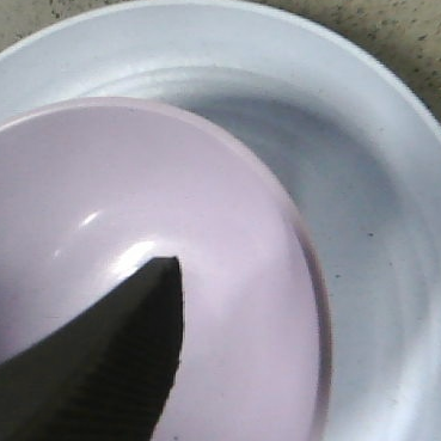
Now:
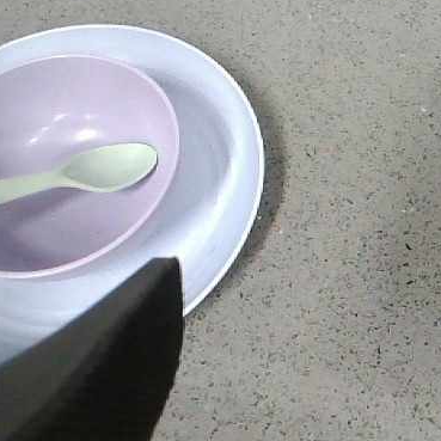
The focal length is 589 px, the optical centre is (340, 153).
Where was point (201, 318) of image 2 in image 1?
out of view
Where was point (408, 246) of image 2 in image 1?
out of view
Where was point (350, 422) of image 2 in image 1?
out of view
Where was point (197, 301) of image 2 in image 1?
out of view
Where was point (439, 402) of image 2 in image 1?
out of view
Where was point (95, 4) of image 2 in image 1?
out of view
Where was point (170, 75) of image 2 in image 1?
[349, 112]
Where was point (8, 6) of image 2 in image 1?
out of view
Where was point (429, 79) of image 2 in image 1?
out of view
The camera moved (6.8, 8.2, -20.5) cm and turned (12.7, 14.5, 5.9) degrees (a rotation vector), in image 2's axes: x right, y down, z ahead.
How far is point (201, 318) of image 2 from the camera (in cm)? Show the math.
Match in image 1: out of view, so can't triangulate
Depth by eye ≈ 31.8 cm
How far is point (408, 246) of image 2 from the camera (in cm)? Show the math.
Match in image 1: out of view, so can't triangulate
Depth by eye ≈ 34.2 cm
